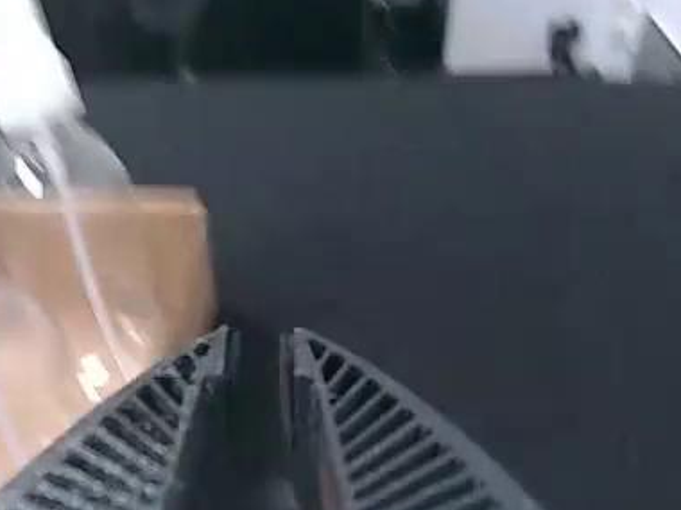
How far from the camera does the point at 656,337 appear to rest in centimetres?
26.2

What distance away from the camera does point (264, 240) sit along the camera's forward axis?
1.016 feet

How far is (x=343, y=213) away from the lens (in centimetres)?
31.6

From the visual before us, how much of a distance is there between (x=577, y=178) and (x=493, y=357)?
0.315 feet

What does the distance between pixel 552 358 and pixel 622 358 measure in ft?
0.068

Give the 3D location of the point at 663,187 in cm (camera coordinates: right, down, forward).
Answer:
(12.2, -2.6, 31.3)

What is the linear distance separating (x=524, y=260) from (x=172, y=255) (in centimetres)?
12.2

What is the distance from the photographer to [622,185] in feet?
1.034

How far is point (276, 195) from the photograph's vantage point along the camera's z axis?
0.327 meters

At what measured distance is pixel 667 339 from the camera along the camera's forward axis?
26.1 cm

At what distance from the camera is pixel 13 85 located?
0.699ft

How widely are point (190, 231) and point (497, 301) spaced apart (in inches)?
4.12

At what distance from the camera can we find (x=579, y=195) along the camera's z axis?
1.022 feet

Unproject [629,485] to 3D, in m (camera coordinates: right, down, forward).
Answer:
(0.077, 0.062, 0.227)

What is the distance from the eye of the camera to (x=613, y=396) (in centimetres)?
24.7

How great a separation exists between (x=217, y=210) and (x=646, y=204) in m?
0.163

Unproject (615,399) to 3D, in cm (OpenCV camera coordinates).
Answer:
(8.1, 4.2, 24.6)
